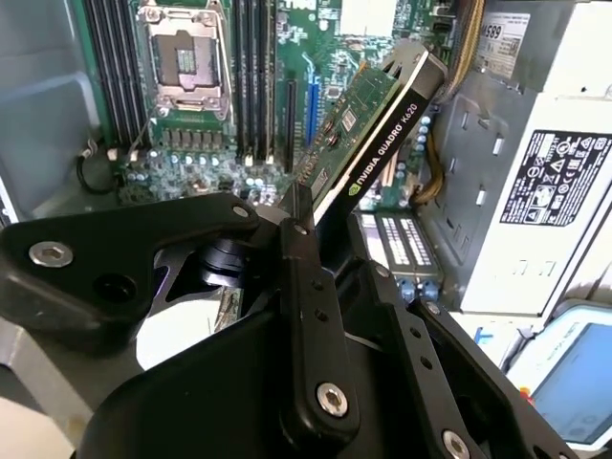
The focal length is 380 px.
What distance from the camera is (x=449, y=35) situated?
32.5 cm

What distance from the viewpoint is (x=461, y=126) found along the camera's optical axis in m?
0.315

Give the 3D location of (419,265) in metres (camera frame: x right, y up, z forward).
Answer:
(0.102, -0.033, 0.336)

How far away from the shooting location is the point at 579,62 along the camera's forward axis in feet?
0.677

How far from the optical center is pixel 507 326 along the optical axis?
304 millimetres

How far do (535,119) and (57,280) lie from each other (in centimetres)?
24.9

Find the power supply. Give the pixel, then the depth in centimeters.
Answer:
(564,172), 23.7 centimeters

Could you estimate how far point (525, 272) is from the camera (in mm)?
278

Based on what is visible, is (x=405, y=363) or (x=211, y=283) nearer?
(x=405, y=363)

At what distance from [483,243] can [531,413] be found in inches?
7.99

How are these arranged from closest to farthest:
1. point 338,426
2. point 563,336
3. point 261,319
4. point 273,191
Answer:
1. point 338,426
2. point 261,319
3. point 273,191
4. point 563,336

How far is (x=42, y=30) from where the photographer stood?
284mm

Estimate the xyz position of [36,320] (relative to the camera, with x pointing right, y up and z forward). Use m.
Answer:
(-0.043, -0.015, 0.060)

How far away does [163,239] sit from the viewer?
8.7 centimetres

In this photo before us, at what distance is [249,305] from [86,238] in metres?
0.050

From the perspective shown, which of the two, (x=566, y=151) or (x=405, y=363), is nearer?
(x=405, y=363)

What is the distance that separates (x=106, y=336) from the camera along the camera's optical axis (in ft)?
0.204

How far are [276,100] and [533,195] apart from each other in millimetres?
231

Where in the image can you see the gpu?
(373, 119)
